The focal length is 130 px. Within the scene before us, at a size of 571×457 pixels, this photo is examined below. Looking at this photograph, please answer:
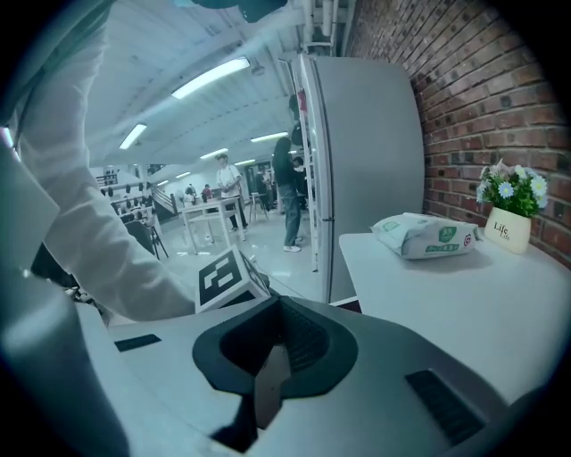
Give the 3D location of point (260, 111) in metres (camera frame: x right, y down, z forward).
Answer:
(-0.605, -2.769, 2.575)

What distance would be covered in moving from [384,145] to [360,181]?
203mm

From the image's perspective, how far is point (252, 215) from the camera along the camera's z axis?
3.422 metres

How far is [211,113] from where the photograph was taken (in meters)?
2.271

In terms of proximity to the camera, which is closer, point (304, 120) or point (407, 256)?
point (407, 256)

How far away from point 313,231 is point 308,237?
0.894 m

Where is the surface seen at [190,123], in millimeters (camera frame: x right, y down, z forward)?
(-2297, -2519, 2355)

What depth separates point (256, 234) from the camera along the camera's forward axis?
2.471 m

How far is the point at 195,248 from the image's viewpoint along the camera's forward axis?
1.958 meters

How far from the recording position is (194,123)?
2.414m

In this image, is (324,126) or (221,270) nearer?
(221,270)

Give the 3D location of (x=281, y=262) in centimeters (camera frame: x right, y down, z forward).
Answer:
(-4.8, 41.1, 154.2)

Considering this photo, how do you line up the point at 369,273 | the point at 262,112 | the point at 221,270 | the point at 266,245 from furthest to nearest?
the point at 262,112 → the point at 266,245 → the point at 369,273 → the point at 221,270

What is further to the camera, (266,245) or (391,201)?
(266,245)

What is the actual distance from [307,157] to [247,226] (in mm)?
2296

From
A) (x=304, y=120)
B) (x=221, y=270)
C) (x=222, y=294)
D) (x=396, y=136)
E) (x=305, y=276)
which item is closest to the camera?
(x=222, y=294)

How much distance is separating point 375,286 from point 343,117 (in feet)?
2.106

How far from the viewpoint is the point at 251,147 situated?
3261 millimetres

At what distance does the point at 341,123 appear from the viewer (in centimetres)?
46.3

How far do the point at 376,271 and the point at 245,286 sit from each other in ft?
0.544

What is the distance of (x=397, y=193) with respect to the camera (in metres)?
0.513

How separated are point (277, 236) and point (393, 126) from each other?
6.711 feet

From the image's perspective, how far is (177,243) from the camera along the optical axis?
2.586 metres
